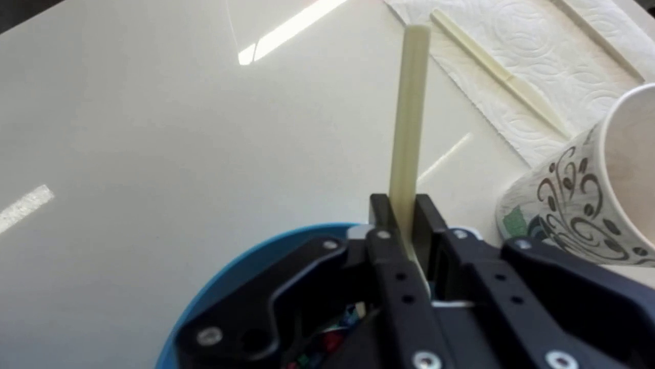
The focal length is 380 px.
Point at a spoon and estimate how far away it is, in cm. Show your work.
Pixel: (409, 113)
Opposite edges: (393, 140), (420, 142)
Size in pixels = √((420 - 393)² + (142 - 140)²) = 27 px
True size ≈ 1.1 cm
Distance from the camera = focal length · true size / size in pixels = 380 · 1.1 / 27 = 15.5 cm
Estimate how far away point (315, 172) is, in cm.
26.6
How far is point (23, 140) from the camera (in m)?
0.251
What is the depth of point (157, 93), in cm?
27.0
